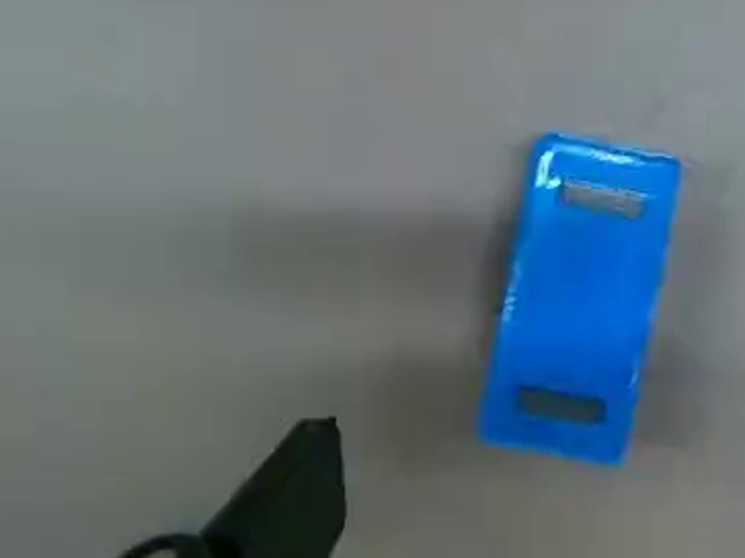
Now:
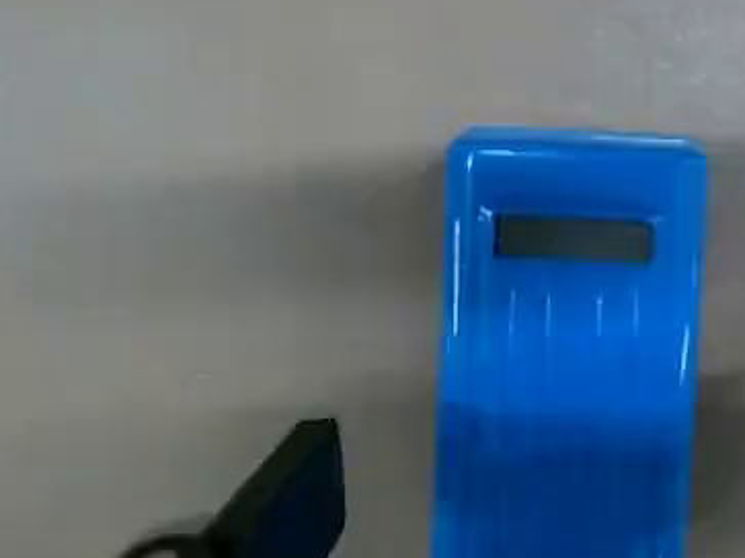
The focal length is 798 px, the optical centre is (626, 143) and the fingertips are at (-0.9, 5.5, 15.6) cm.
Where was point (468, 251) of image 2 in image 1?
[542, 207]
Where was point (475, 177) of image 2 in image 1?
[550, 159]
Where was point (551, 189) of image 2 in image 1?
[592, 173]
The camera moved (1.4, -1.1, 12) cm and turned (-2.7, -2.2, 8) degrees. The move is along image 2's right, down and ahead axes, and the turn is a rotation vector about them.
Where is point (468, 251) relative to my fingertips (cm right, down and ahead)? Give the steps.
Same point in image 1: (542, 207)
Lens distortion: small
Without the rotation = (542, 207) rotated by (2.7, 2.2, -8) degrees = (580, 178)
Shift in x = 580 - 468 = 112 px
Pixels from centre = 580 - 626 = -46 px
Depth = (focal length × move right - pixels from centre × move ahead) / shift = (798 × 1.4 - (-46) × 12) / 112 = (1117.2 - (-552)) / 112 = 1669.2 / 112 = 14.9 cm
Right of the camera = (x - centre x) × depth / focal length = (468 - 626) × 14.9 / 798 = -3.0 cm
Down from the camera = (y - centre y) × depth / focal length = (251 - 143) × 14.9 / 798 = 2.0 cm
From the fingertips = (right, down, depth) - fingertips = (-3.0, 2.0, 14.9) - (-0.9, 5.5, 15.6) = (-2.1, -3.5, -0.7) cm
Between the fingers? no
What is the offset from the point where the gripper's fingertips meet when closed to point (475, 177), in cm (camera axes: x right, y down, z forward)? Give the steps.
Same point in image 1: (550, 159)
Lens distortion: small
Without the rotation = (550, 159) rotated by (2.7, 2.2, -8) degrees = (581, 130)
Shift in x = 581 - 475 = 106 px
Pixels from centre = 581 - 626 = -45 px
Depth = (focal length × move right - pixels from centre × move ahead) / shift = (798 × 1.4 - (-45) × 12) / 106 = (1117.2 - (-540)) / 106 = 1657.2 / 106 = 15.6 cm
Right of the camera = (x - centre x) × depth / focal length = (475 - 626) × 15.6 / 798 = -3.0 cm
Down from the camera = (y - centre y) × depth / focal length = (177 - 143) × 15.6 / 798 = 0.7 cm
From the fingertips = (right, down, depth) - fingertips = (-3.0, 0.7, 15.6) - (-0.9, 5.5, 15.6) = (-2.1, -4.8, 0.0) cm
Between the fingers? no
